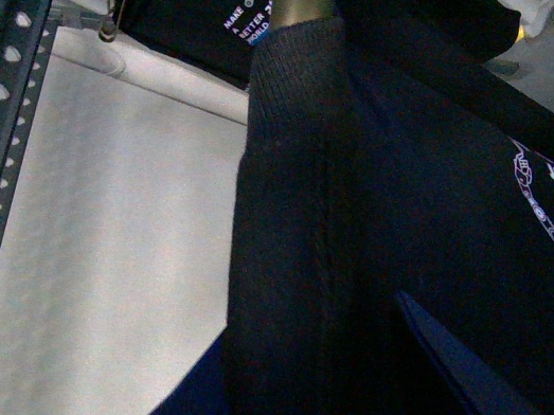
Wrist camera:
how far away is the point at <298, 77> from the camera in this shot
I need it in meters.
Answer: About 0.094 meters.
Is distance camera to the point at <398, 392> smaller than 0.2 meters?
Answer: Yep.
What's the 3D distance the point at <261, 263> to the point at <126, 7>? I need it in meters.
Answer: About 0.734 meters.
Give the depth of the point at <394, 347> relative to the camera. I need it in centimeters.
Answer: About 9.3 centimeters.
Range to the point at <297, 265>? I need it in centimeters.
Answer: About 7.4 centimeters.
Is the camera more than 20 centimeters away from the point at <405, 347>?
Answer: Nope.
